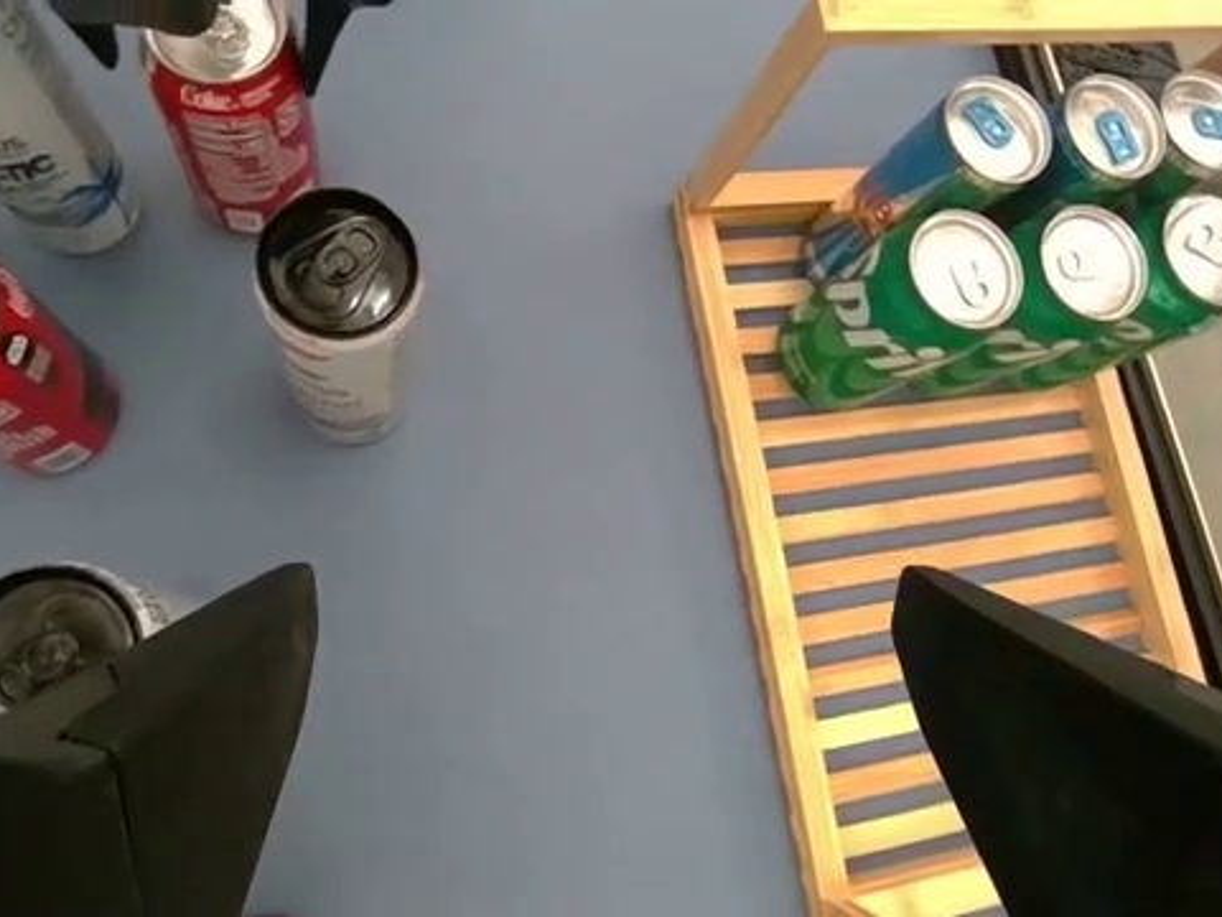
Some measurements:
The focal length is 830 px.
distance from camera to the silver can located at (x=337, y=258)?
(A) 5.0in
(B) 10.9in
B
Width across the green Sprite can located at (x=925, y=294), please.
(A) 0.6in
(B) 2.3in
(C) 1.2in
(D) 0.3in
B
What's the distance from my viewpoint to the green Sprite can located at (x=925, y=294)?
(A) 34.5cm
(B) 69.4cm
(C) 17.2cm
A
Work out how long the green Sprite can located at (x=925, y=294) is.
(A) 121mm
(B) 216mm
A
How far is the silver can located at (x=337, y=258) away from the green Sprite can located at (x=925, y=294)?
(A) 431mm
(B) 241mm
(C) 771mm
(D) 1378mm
B
